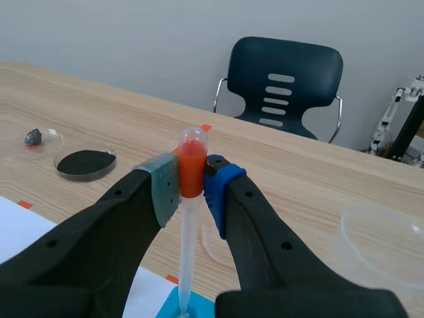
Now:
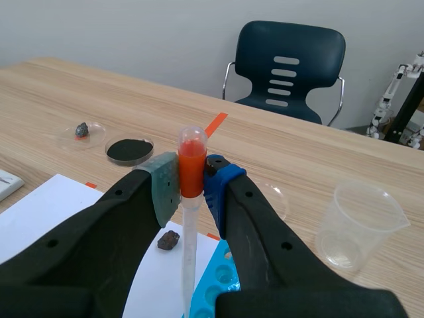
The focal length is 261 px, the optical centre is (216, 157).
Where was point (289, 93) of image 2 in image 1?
[284, 112]
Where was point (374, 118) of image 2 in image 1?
[373, 142]
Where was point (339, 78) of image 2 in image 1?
[337, 97]
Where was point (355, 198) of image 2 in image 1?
[370, 231]
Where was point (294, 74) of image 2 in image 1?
[289, 92]
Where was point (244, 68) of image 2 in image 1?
[237, 85]
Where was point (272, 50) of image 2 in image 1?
[267, 67]
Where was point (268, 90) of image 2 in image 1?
[262, 109]
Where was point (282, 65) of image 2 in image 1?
[277, 83]
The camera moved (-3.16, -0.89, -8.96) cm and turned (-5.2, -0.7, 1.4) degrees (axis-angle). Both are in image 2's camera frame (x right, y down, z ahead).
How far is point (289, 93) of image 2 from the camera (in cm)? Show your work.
Match in image 1: (284, 112)
Lens distortion: small
Corrected for the turn = (284, 112) rotated by (5.2, 0.7, -1.4) degrees = (287, 85)
Disparity in y = 85 - 93 = -8 px, too small to triangulate
Depth by eye ≈ 123.5 cm
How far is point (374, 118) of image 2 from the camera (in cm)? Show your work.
Match in image 1: (373, 142)
Lens distortion: small
Corrected for the turn = (373, 142) rotated by (5.2, 0.7, -1.4) degrees = (378, 114)
Disparity in x = 378 - 374 = 4 px, too small to triangulate
Depth by eye ≈ 168.3 cm
